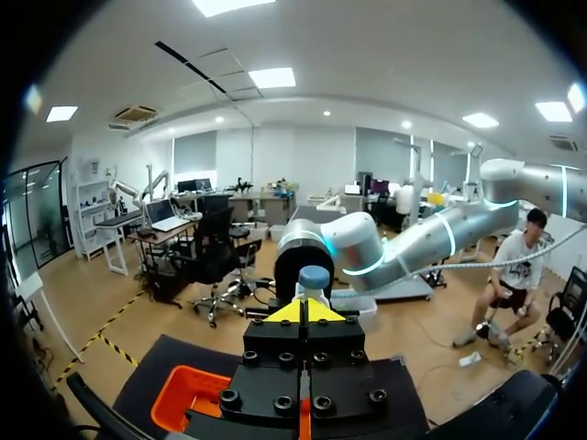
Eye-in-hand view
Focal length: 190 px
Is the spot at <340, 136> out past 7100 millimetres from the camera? No.
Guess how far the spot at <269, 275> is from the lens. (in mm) 2327 millimetres.
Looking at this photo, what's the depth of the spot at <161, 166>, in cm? 454.8 centimetres.
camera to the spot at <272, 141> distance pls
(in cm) 449.2 centimetres.
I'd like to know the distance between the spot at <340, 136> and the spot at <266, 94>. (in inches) 91.9 inches.
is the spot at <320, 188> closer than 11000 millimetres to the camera Yes.
